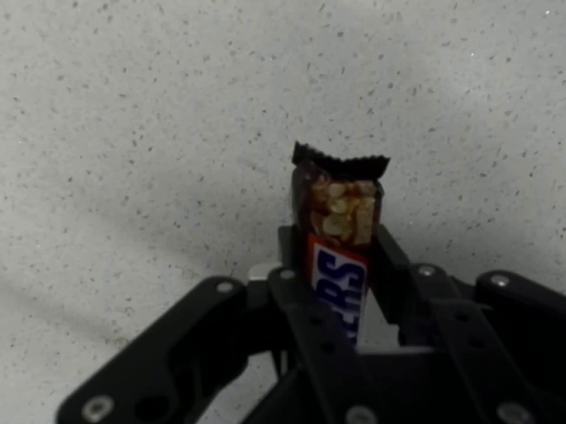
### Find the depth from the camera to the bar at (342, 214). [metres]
0.147 metres

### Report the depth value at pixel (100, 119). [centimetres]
21.0 centimetres

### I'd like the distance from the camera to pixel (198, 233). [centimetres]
23.2 centimetres

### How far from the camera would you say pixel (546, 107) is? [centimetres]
22.0 centimetres

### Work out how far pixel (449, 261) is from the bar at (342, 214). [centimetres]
12.3 centimetres

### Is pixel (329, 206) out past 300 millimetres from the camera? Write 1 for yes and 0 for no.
0

